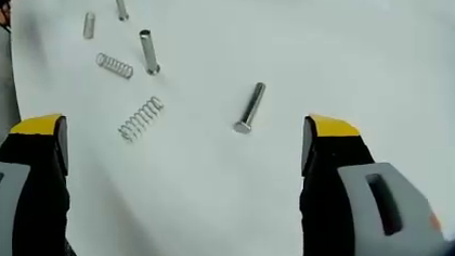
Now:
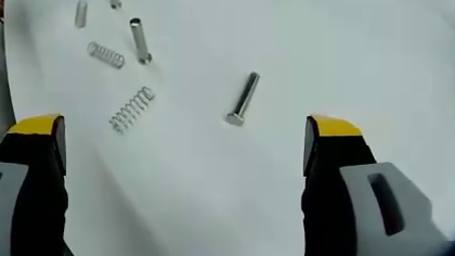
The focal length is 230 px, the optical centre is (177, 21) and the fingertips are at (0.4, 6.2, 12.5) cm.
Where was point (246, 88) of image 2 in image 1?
[253, 97]
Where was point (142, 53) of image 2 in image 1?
[151, 64]
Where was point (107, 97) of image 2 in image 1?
[116, 106]
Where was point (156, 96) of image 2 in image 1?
[165, 105]
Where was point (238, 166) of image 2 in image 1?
[245, 173]
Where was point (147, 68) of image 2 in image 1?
[156, 79]
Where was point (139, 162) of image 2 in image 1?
[147, 169]
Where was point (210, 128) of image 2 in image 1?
[218, 137]
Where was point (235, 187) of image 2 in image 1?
[241, 193]
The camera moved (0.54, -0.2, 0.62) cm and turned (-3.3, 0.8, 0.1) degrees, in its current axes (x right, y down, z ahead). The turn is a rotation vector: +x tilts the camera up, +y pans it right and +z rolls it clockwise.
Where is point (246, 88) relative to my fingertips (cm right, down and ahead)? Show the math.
Same point in image 1: (253, 97)
Lens distortion: small
Corrected for the turn = (253, 97) rotated by (3.3, -0.8, -0.1) degrees = (248, 82)
Disparity in y = 82 − 88 = -6 px, too small to triangulate
Depth ≈ 21.5 cm
Right of the camera ≈ 6.9 cm
Down from the camera ≈ 6.7 cm
From the fingertips = (right, down, depth) − fingertips = (6.9, 6.7, 21.5) − (0.4, 6.2, 12.5) = (6.5, 0.5, 9.0) cm
If I closed now, would that point be between the fingertips? no
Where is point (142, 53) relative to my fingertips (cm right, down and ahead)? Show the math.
Same point in image 1: (151, 64)
Lens distortion: small
Corrected for the turn = (151, 64) rotated by (3.3, -0.8, -0.1) degrees = (148, 51)
Disparity in x = 148 − 142 = 6 px, too small to triangulate
Depth ≈ 24.9 cm
Right of the camera ≈ -3.9 cm
Down from the camera ≈ 3.6 cm
From the fingertips = (right, down, depth) − fingertips = (-3.9, 3.6, 24.9) − (0.4, 6.2, 12.5) = (-4.3, -2.6, 12.4) cm
If I closed now, would that point be between the fingertips? no
